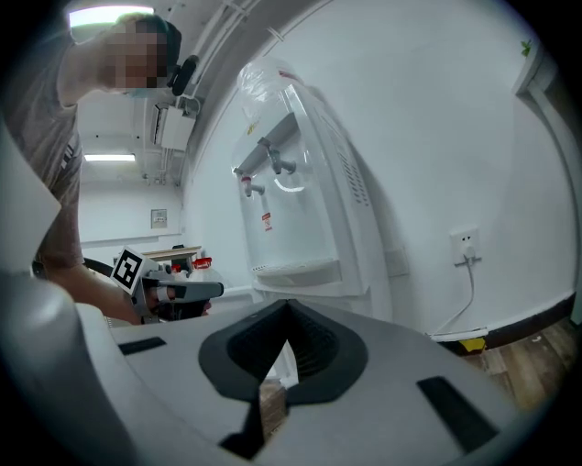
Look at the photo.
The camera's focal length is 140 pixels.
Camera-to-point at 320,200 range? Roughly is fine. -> 0.23m
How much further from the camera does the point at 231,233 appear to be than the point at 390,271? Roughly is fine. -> 0.72m
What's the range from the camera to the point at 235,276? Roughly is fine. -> 1.09m
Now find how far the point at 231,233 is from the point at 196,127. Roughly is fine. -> 2.66m
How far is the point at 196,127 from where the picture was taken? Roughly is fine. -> 2.00m
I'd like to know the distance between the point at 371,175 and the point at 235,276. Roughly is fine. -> 1.16m
